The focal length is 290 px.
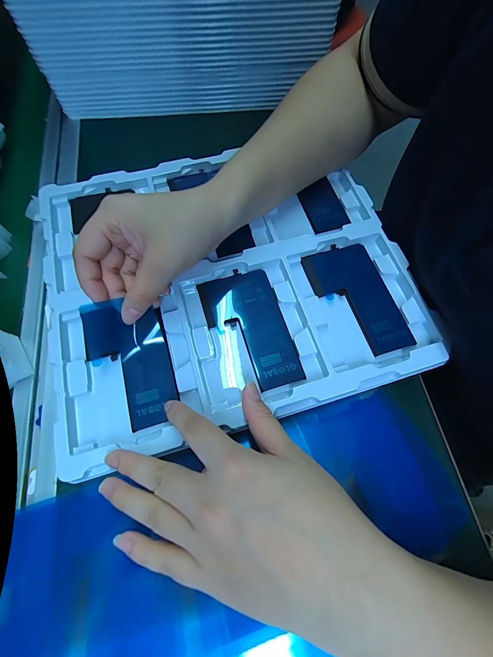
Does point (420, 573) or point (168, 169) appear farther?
point (168, 169)

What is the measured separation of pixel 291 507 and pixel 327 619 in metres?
0.04

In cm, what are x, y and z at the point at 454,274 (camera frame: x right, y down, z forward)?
(14.7, -3.8, 20.3)

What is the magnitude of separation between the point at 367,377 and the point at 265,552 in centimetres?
14.3

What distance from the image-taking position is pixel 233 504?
0.489 ft

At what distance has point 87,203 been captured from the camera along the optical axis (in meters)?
0.30

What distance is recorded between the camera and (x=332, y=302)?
0.26 meters

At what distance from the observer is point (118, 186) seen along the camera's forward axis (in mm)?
301

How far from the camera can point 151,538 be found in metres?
0.17

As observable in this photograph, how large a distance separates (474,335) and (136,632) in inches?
10.96

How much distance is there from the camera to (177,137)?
0.38 metres

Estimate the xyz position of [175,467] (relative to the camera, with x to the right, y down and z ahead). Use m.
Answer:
(-0.044, 0.087, 0.181)

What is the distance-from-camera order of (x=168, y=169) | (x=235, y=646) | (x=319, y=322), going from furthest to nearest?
(x=168, y=169), (x=319, y=322), (x=235, y=646)

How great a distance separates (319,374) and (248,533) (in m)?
0.13

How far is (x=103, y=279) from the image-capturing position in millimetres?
225

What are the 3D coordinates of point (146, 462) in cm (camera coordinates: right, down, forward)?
(-6.4, 8.7, 18.6)

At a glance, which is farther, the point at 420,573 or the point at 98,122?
the point at 98,122

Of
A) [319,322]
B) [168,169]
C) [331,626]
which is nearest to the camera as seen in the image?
[331,626]

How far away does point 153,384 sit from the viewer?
0.751ft

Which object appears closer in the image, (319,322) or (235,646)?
(235,646)

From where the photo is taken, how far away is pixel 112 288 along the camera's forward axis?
0.23m

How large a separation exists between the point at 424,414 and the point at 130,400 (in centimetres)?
23.9

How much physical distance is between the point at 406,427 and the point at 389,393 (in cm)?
2.9
